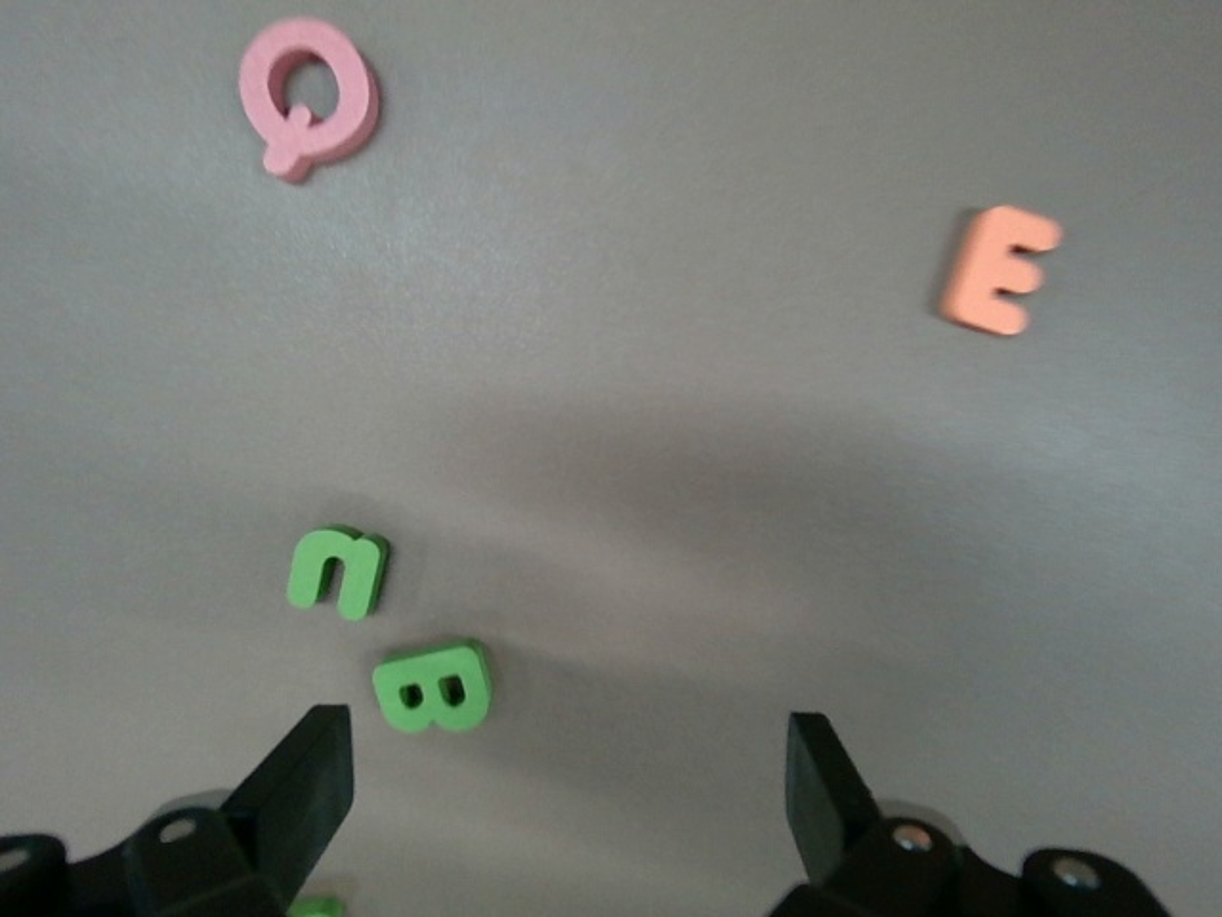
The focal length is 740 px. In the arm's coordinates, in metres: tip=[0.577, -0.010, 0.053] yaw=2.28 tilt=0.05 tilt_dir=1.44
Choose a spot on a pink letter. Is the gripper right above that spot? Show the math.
Pink letter: at (304, 94)
Spot straight below the gripper: (576, 649)
Error right in the image: about -0.068 m
Error up in the image: about 0.159 m
Image right, in the arm's axes = (cos(yaw), sin(yaw)) = (cos(2.28), sin(2.28)) = (-0.651, 0.759)
Image up, in the arm's axes = (-sin(yaw), cos(yaw)) = (-0.759, -0.651)
Move = error right * image right + error up * image up = -0.068 * (-0.651, 0.759) + 0.159 * (-0.759, -0.651) = (-0.076, -0.155) m
New position = tip + move = (0.577, -0.010) + (-0.076, -0.155) = (0.501, -0.165) m
Distance to move = sqrt((-0.076)^2 + (-0.155)^2) = 0.173 m
Lined up (within 0.02 m)? 0.173 >= 0.02, so no
